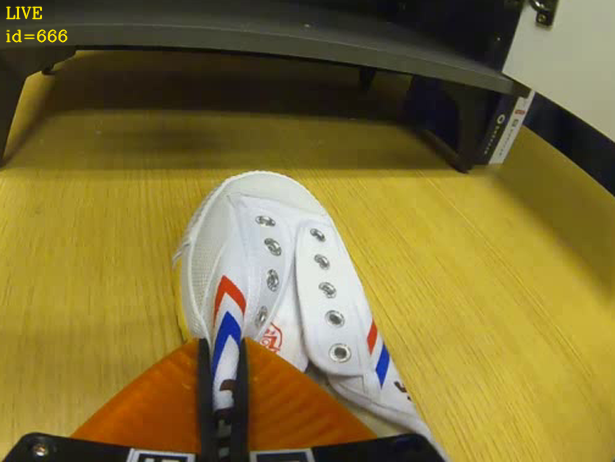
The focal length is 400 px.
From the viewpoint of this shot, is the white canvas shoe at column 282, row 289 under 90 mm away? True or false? False.
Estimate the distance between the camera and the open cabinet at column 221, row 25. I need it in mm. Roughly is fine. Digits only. 207
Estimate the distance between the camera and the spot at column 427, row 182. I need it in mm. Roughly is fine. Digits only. 368
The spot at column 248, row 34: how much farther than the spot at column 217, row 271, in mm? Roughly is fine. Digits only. 46
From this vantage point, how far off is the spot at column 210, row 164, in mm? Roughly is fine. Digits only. 297
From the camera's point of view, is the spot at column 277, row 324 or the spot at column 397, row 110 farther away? spot at column 397, row 110
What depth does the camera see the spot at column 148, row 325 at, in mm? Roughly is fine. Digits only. 179
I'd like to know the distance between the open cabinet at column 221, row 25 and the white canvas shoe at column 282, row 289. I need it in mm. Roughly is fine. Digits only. 182
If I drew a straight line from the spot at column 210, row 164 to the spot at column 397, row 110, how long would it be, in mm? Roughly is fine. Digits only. 310
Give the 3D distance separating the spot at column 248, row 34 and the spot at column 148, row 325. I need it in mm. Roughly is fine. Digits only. 195
